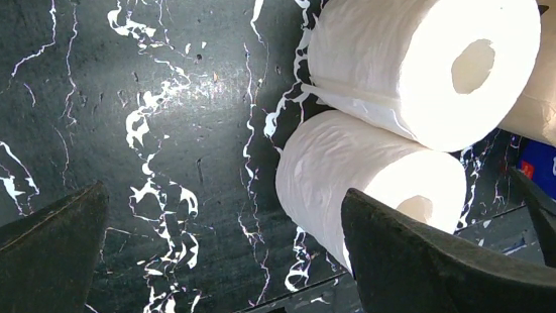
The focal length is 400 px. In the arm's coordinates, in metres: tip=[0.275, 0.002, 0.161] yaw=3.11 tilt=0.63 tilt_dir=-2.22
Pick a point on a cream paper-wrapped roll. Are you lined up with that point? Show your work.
Cream paper-wrapped roll: pixel (531, 119)
Where the gripper would land, going straight down: (145, 102)
Error right in the picture ≈ 0.259 m
Error up in the picture ≈ -0.015 m
Picture right, in the arm's axes = (cos(yaw), sin(yaw)) = (cos(3.11), sin(3.11)) = (-1.000, 0.032)
Picture up, in the arm's axes = (-sin(yaw), cos(yaw)) = (-0.032, -1.000)
Move = error right · picture right + error up · picture up = 0.259 · (-1.000, 0.032) + (-0.015) · (-0.032, -1.000) = (-0.259, 0.023) m
New position = tip + move = (0.275, 0.002) + (-0.259, 0.023) = (0.016, 0.025) m
Distance to move = √((-0.259)² + 0.023²) = 0.260 m
Lined up (within 0.02 m)? 0.260 ≥ 0.02, so no
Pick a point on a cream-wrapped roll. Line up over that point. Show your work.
Cream-wrapped roll: pixel (426, 54)
Where the gripper would land, going straight down: (145, 102)
Error right in the picture ≈ 0.140 m
Error up in the picture ≈ 0.039 m
Picture right, in the arm's axes = (cos(yaw), sin(yaw)) = (cos(3.11), sin(3.11)) = (-1.000, 0.032)
Picture up, in the arm's axes = (-sin(yaw), cos(yaw)) = (-0.032, -1.000)
Move = error right · picture right + error up · picture up = 0.140 · (-1.000, 0.032) + 0.039 · (-0.032, -1.000) = (-0.141, -0.035) m
New position = tip + move = (0.275, 0.002) + (-0.141, -0.035) = (0.134, -0.033) m
Distance to move = √((-0.141)² + (-0.035)²) = 0.145 m
Already lined up (within 0.02 m)? 0.145 ≥ 0.02, so no
